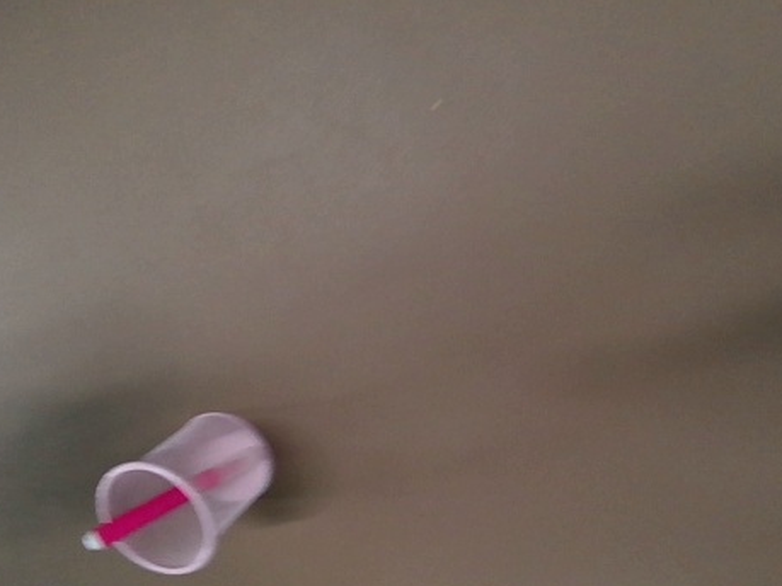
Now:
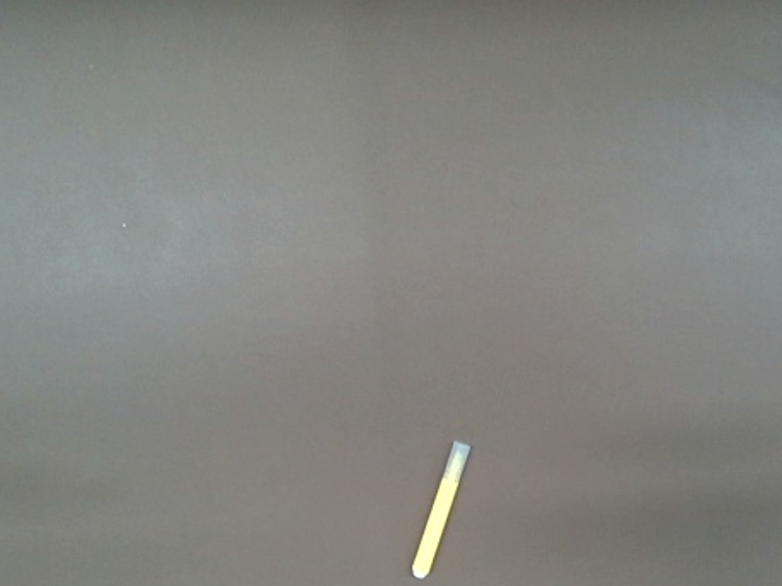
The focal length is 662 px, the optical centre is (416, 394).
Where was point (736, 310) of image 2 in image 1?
out of view
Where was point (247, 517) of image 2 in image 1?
[677, 465]
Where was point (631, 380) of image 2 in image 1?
out of view
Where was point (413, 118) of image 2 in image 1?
out of view
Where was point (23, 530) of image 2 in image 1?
[396, 518]
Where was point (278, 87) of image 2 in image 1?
out of view
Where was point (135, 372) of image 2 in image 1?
[491, 306]
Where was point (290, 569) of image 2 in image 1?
[748, 523]
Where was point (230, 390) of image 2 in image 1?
[628, 302]
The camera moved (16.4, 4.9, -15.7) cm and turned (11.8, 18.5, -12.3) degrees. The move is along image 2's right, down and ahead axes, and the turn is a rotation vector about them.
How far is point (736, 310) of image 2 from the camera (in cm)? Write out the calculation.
In image 1: out of view, so can't triangulate
Depth by eye ≈ 58.3 cm
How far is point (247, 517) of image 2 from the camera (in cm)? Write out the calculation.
In image 1: (677, 465)
Lens distortion: small
Corrected for the turn = (677, 465) rotated by (-11.8, -18.5, 12.3) degrees = (424, 630)
Shift in x = 424 − 247 = 177 px
Pixels from centre = 424 − 416 = 8 px
Depth = (focal length × move right − pixels from centre × move ahead) / shift = (662 × 16.4 − 8 × (-15.7)) / 177 = (10856.8 − (-125.6)) / 177 = 10982.4 / 177 = 62.0 cm
